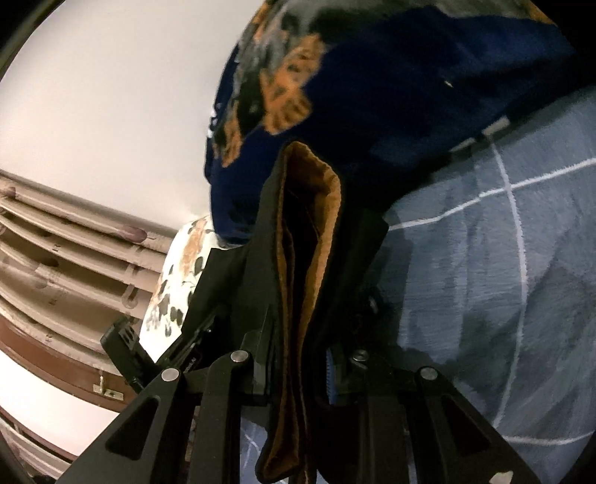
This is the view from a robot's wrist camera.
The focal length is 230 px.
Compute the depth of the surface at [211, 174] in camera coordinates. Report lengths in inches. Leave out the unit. 11.5
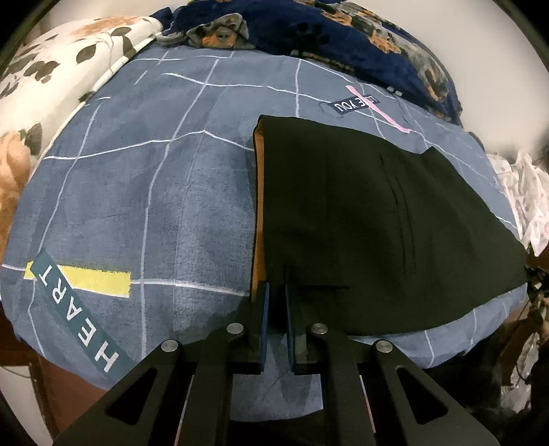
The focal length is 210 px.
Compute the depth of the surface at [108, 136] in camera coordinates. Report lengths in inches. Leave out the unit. 6.0
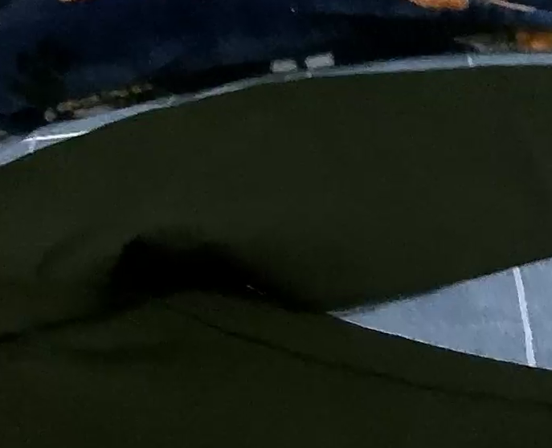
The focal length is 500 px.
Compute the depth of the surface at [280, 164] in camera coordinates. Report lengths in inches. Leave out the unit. 10.7
